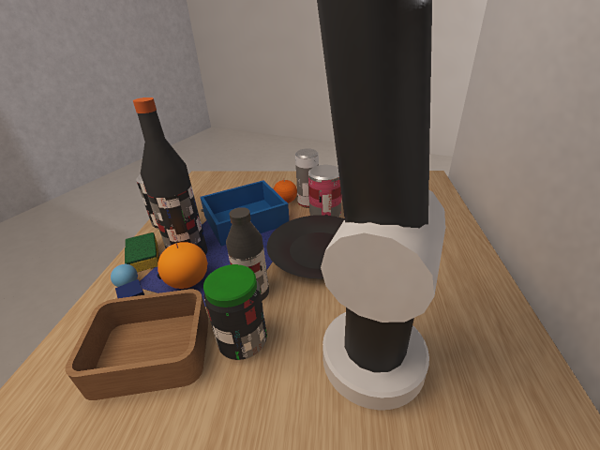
**The jar seen at (235, 311) closer than the ball seen at (123, 275)?**
yes

**Find the distance between pixel (183, 245) and the camera. In mm, please.**
Seen from the camera, pixel (183, 245) lies at a depth of 569 mm.

**Which one's nearer, the bin seen at (247, 199) or pixel (591, 5)?**
For the bin seen at (247, 199) versus pixel (591, 5), closer to the camera is pixel (591, 5).

**What's the distance to pixel (495, 339) from the camera position in mm?**
Pixel (495, 339) sits 471 mm from the camera.

